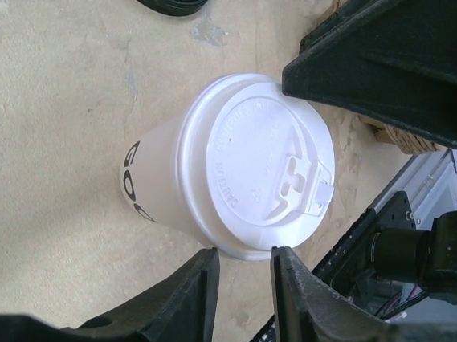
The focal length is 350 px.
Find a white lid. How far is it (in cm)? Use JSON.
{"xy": [256, 165], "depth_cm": 15.3}
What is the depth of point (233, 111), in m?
0.144
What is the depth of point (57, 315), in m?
0.205
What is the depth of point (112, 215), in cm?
22.8
